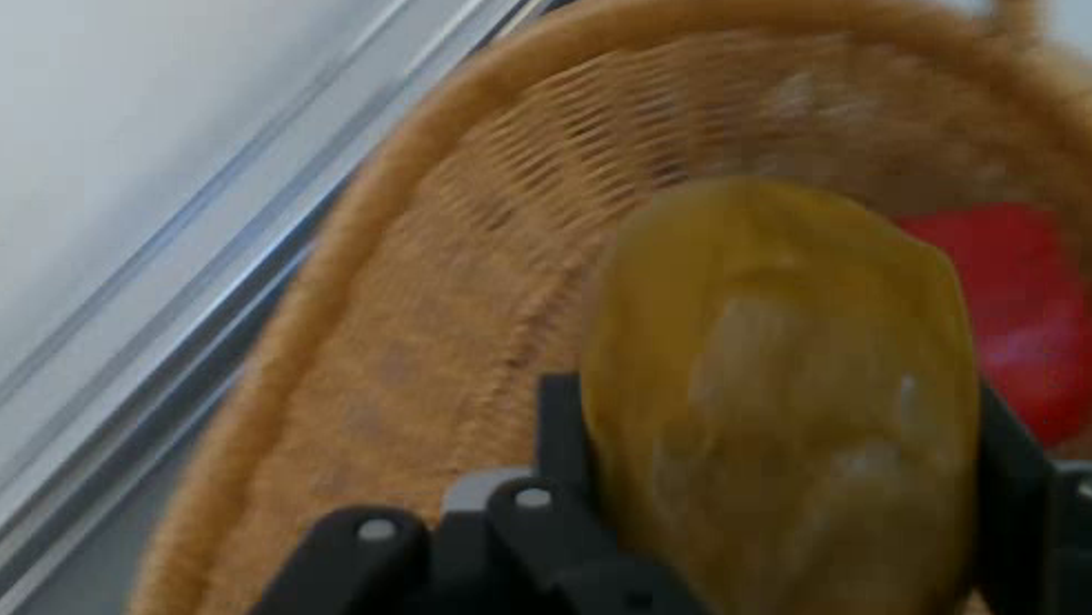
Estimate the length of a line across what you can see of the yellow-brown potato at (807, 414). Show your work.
Actual size ≈ 4.5 cm
Opposite edges: (587, 414), (977, 414)
Size in pixels = 977 - 587 = 390 px
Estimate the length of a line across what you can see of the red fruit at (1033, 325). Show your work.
Actual size ≈ 6.8 cm
Opposite edges: (968, 209), (1086, 420)
Size in pixels = √((1086 - 968)² + (420 - 209)²) = 242 px
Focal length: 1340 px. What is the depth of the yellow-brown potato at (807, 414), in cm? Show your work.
Depth = focal length × actual size / size in pixels = 1340 × 4.5 / 390 = 15.5 cm
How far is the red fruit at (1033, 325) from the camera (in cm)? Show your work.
Depth = focal length × actual size / size in pixels = 1340 × 6.8 / 242 = 37.7 cm
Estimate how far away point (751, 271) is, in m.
0.155
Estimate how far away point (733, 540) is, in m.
0.144
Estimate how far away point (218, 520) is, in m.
0.405
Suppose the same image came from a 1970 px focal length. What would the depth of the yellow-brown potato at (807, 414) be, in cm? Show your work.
Depth = focal length × actual size / size in pixels = 1970 × 4.5 / 390 = 22.7 cm
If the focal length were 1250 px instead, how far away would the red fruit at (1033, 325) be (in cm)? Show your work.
Depth = focal length × actual size / size in pixels = 1250 × 6.8 / 242 = 35.1 cm
